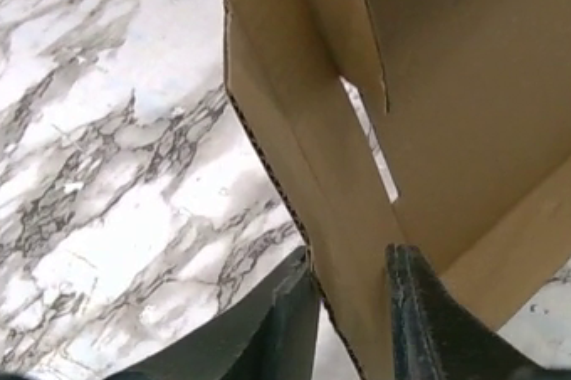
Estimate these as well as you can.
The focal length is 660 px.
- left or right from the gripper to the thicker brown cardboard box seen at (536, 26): right
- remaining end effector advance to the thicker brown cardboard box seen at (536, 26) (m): 0.085
